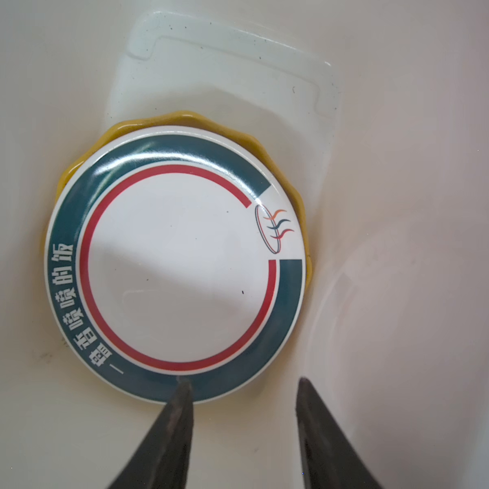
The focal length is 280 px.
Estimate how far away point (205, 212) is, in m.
0.198
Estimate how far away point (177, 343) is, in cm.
20.2
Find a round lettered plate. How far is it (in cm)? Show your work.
Pixel: (177, 257)
Edge pixels: (44, 265), (304, 262)
Span in the image = √((304 − 44)² + (265 − 262)²) = 260 px
Physical span ≈ 17.8 cm
Distance = focal length × physical span / span in the image = 280 × 17.8 / 260 = 19.2 cm
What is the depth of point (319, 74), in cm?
22.2
